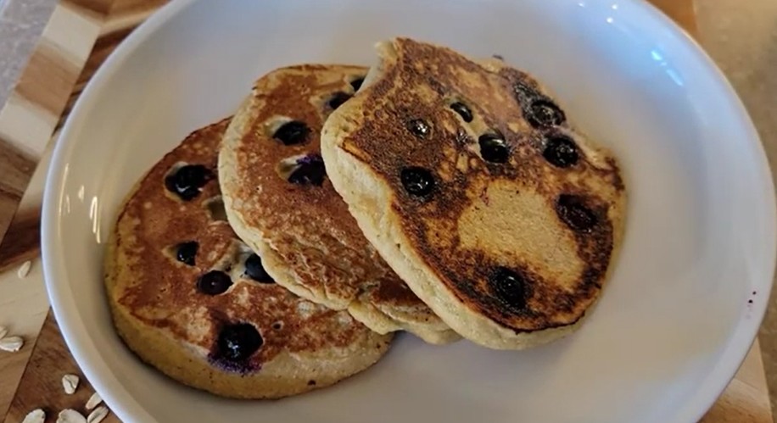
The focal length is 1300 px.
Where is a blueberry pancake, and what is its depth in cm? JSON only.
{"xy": [477, 193], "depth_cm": 39.7}
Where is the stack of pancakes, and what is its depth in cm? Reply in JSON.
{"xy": [364, 225], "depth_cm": 37.9}
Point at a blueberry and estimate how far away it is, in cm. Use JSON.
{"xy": [237, 342], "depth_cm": 38.5}
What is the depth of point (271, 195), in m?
0.40
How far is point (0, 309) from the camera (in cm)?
41.6
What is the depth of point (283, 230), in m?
0.39
